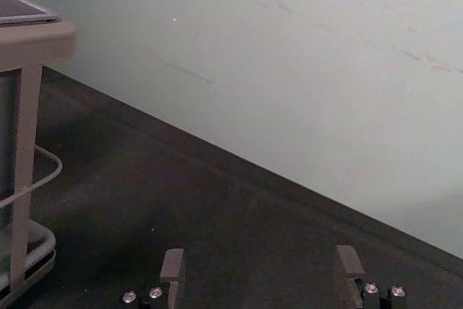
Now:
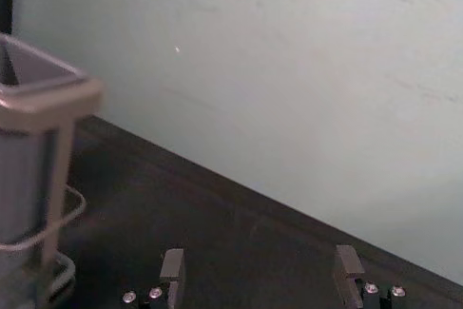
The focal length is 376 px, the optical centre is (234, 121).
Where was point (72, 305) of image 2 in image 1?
[52, 280]
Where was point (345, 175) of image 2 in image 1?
[347, 152]
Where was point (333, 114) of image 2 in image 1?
[336, 88]
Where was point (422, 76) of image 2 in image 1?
[431, 48]
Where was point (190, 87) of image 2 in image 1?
[187, 60]
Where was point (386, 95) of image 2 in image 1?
[392, 68]
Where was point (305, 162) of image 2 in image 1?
[306, 138]
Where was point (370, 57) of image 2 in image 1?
[377, 27]
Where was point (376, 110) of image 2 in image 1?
[381, 84]
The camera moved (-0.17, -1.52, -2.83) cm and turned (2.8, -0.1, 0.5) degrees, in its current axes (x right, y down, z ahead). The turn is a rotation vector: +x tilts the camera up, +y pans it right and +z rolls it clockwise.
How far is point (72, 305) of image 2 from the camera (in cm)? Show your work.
In image 1: (52, 280)
Lens distortion: small
Corrected for the turn = (52, 280) rotated by (-2.8, 0.1, -0.5) degrees = (50, 304)
Parallax in x = 50 - 72 = -22 px
Pixels from centre = 50 - 234 = -184 px
Depth = (focal length * move right - pixels from centre * move ahead) / parallax = (376 * (-0.17) - (-184) * (-2.83)) / (-22) = (-63.92 - 520.72) / (-22) = -584.64 / (-22) = 26.6 cm
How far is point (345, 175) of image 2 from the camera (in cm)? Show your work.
In image 1: (347, 152)
Lens distortion: small
Corrected for the turn = (347, 152) rotated by (-2.8, 0.1, -0.5) degrees = (349, 170)
Parallax in y = 170 - 175 = -5 px, too small to triangulate
Estimated depth: about 73.4 cm
